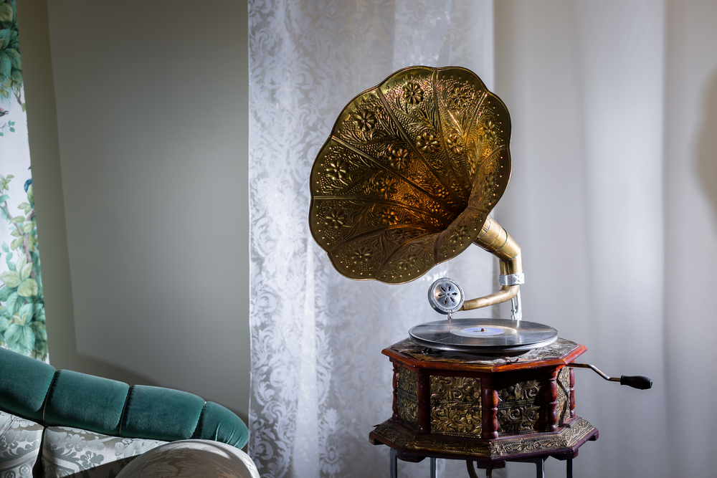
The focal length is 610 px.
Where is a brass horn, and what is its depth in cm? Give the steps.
Position in the image: (416, 180)
Edge pixels: (378, 279), (455, 67)
Size in the image = √((455 − 378)² + (279 − 67)²) = 226 px
Actual size ≈ 43.9 cm
Depth = focal length × actual size / size in the image = 610 × 43.9 / 226 = 118.5 cm
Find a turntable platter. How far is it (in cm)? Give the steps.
Position in the image: (483, 336)
Edge pixels: (409, 333), (556, 336)
Size in the image = √((556 − 409)² + (336 − 333)²) = 147 px
Actual size ≈ 25.6 cm
Depth = focal length × actual size / size in the image = 610 × 25.6 / 147 = 106.2 cm
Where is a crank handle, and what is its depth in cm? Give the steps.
Position in the image: (622, 379)
Edge pixels: (568, 364), (652, 385)
Size in the image = √((652 − 568)² + (385 − 364)²) = 87 px
Actual size ≈ 14.5 cm
Depth = focal length × actual size / size in the image = 610 × 14.5 / 87 = 101.7 cm
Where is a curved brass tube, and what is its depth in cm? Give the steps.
Position in the image: (507, 262)
Edge pixels: (494, 304), (500, 224)
Size in the image = √((500 − 494)² + (304 − 224)²) = 80 px
Actual size ≈ 15.0 cm
Depth = focal length × actual size / size in the image = 610 × 15.0 / 80 = 114.4 cm
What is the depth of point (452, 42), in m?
1.443
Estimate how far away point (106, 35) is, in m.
1.597
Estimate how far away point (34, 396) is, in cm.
113.2
